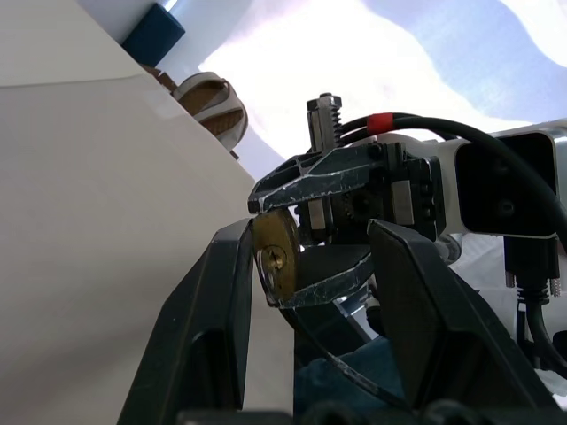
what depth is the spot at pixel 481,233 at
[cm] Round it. 16 cm
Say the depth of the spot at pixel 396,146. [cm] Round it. 16 cm
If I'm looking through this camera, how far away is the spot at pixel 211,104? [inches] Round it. 44 in
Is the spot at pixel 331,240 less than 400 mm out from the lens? yes
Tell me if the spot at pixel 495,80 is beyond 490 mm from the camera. yes
